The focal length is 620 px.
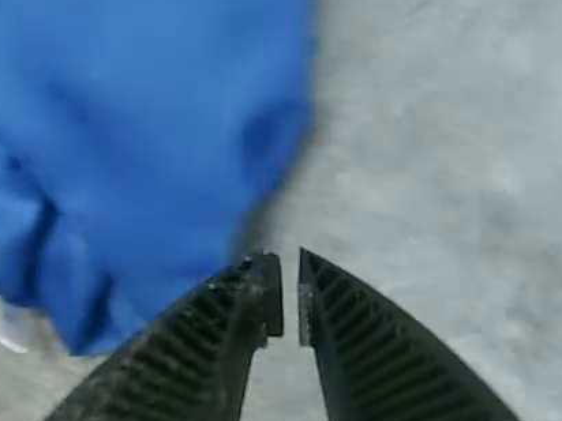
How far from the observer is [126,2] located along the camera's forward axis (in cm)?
19.5

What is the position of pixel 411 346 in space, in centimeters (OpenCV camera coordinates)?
(2.2, 2.2, 10.2)

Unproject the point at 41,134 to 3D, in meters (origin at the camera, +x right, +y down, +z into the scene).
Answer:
(-0.078, -0.025, 0.207)

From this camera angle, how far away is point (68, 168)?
209 mm

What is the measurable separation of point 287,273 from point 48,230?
0.083m

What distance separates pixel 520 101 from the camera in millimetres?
195

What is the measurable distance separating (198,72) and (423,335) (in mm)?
124

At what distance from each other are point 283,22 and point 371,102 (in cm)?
3.8

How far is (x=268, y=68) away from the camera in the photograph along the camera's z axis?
0.637ft

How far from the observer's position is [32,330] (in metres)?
0.232

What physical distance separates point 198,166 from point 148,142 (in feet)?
0.060

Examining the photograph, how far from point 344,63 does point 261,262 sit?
9.2 cm

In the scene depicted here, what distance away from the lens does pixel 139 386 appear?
0.095m

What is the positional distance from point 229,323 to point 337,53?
0.115 m

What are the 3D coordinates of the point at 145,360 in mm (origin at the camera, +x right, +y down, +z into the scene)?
(-21, 24, 101)

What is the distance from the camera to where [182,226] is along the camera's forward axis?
211 mm

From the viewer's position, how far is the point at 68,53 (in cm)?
20.1

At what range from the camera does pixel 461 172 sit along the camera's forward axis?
20.3 centimetres
